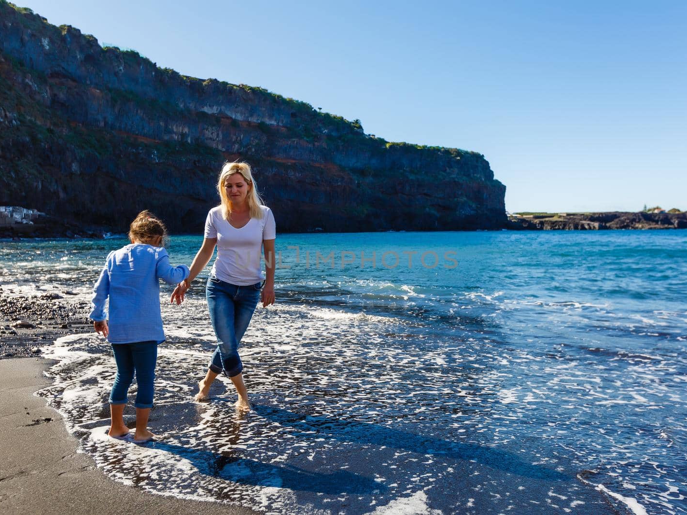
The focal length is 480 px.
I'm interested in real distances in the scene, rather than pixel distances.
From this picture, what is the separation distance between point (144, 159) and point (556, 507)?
270 ft

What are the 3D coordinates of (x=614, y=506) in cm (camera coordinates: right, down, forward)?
(159, 146, 280)

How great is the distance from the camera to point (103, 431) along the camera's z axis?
3.60 meters

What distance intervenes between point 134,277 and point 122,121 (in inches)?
3321

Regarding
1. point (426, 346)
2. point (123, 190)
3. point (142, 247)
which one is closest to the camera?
point (142, 247)

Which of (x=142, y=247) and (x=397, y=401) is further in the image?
(x=397, y=401)

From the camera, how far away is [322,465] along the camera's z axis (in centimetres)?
319

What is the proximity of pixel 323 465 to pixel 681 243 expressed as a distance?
70.7 meters

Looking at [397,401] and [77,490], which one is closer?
[77,490]

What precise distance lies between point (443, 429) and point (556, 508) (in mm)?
1237

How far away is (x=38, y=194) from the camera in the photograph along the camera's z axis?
5666cm

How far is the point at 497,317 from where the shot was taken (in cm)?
1034

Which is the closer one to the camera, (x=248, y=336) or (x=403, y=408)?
(x=403, y=408)

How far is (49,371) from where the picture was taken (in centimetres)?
519

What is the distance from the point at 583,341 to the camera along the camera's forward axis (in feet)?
26.2

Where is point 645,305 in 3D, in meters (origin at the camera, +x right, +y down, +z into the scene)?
(8.36, 1.34, 13.22)

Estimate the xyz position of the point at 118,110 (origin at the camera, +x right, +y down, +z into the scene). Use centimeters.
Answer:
(-3607, -2347, 7660)

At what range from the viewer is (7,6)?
64058 mm

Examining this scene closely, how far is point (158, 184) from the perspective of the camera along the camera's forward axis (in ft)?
252

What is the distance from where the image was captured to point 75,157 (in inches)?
2498

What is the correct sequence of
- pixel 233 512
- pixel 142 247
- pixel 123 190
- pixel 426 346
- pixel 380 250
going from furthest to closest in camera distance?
1. pixel 123 190
2. pixel 380 250
3. pixel 426 346
4. pixel 142 247
5. pixel 233 512

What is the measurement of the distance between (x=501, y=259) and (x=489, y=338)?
87.0 feet

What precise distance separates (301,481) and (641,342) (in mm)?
7357
